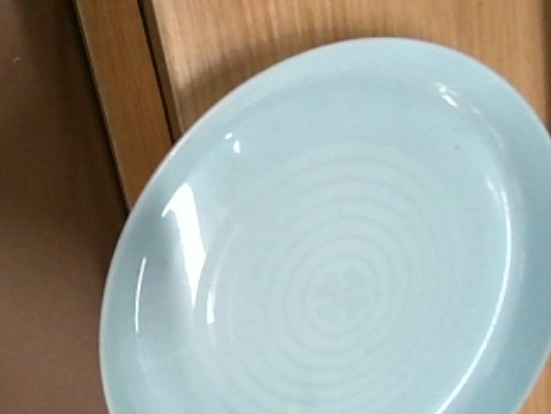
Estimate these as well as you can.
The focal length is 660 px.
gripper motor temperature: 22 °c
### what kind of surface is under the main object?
a light brown wooden surface

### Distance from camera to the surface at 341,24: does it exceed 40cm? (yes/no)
No

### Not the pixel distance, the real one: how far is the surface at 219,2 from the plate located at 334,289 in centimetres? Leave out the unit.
10.6

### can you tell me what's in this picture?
a glossy pale blue plate with faint concentric rings sits on light wood, with a plain brown area off to the left.

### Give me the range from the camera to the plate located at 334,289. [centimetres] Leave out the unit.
23.7

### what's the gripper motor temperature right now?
22 °c

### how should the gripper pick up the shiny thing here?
gently, by the rim

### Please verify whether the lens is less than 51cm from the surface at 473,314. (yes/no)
Yes

